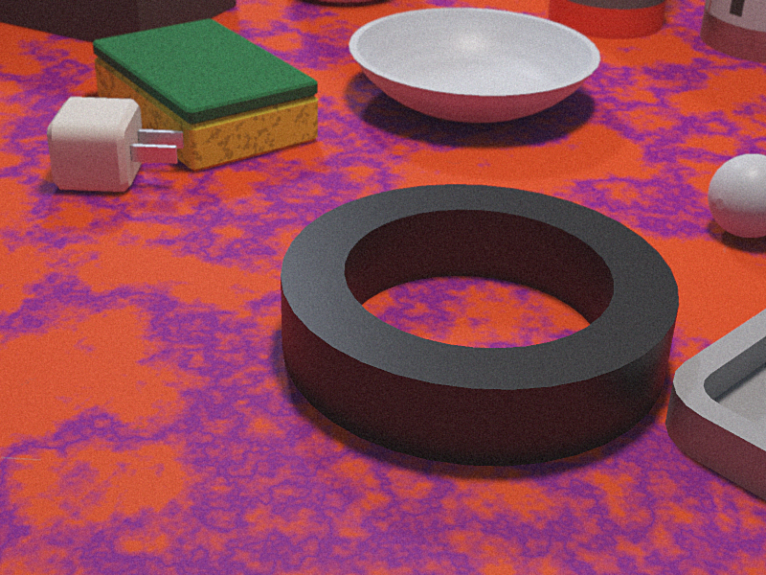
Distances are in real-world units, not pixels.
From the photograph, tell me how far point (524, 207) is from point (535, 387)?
0.095m

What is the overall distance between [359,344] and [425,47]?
0.851 ft

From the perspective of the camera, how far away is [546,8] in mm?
611

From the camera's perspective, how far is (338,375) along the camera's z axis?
0.299m

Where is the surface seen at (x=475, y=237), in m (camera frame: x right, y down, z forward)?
(0.029, -0.016, 0.367)

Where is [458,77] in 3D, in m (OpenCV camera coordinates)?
(0.033, -0.092, 0.512)

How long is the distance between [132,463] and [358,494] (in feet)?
0.189

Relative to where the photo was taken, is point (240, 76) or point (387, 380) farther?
point (240, 76)

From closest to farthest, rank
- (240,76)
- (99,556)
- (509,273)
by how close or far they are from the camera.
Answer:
1. (99,556)
2. (509,273)
3. (240,76)

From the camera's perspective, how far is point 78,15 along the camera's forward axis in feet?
1.782

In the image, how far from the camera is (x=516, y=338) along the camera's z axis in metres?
0.345

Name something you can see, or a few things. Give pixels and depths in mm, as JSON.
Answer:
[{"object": "bowl", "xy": [473, 61], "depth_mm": 525}]

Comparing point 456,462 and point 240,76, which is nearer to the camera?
point 456,462

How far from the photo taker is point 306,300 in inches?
12.37

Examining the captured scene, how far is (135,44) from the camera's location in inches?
18.69

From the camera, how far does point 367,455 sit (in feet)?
0.974

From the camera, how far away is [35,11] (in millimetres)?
553

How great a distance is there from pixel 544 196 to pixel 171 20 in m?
0.254
